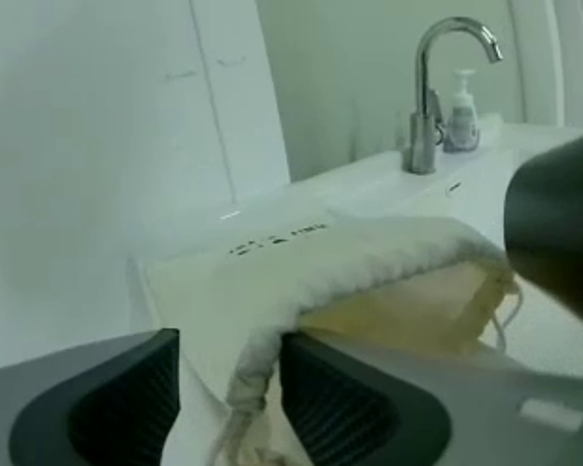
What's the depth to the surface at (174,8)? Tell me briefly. Approximately 27.2 cm.
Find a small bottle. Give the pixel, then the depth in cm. (461,116), 54.1 cm
